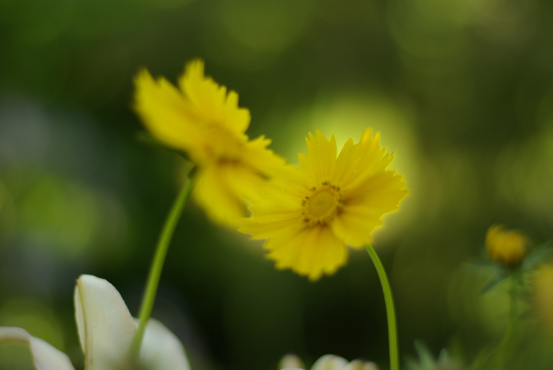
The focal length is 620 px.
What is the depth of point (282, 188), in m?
0.158
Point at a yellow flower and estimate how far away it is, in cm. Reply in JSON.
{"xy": [326, 204], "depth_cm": 16.5}
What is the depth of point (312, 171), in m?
0.152
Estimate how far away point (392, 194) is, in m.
0.152
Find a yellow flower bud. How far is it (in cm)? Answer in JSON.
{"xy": [506, 245], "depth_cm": 20.0}
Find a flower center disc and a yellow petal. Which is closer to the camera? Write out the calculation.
Flower center disc: at (322, 204), depth ≈ 16.3 cm
Yellow petal: at (166, 112), depth ≈ 21.0 cm
Compare the depths: 16.3 < 21.0
Closer: flower center disc
